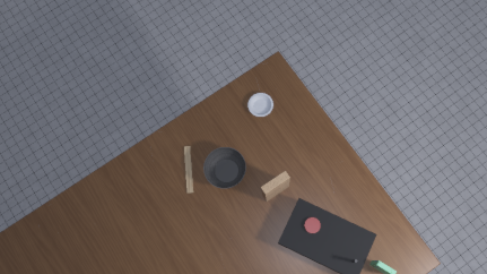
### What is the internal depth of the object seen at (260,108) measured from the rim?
1.2 centimeters.

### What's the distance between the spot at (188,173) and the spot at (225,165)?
10.0 centimeters.

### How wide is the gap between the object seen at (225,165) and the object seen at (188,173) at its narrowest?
4.9 centimeters.

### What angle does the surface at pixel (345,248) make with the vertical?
90 degrees.

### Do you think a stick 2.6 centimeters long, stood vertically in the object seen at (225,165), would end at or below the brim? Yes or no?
Yes.

